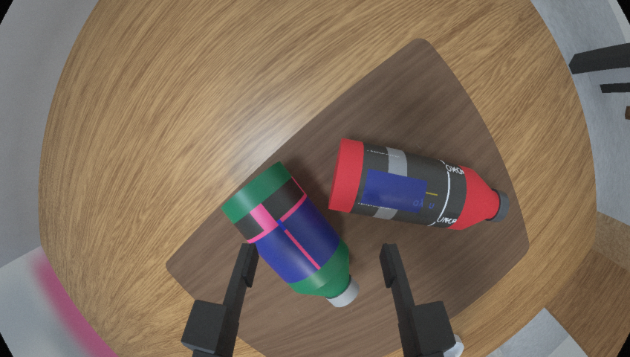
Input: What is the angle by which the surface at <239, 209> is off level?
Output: around 8°
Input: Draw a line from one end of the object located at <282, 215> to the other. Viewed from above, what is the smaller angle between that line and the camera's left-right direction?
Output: around 52°
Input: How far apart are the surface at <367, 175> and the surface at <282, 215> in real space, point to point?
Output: around 6.0 cm
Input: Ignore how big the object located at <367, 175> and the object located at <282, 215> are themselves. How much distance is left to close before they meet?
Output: around 0.8 cm
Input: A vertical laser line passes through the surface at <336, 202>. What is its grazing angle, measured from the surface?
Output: around 54°
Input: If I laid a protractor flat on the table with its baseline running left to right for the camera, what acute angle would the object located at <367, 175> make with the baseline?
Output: around 10°
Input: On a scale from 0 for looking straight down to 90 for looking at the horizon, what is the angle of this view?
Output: around 12°
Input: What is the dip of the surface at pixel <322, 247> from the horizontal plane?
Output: around 47°
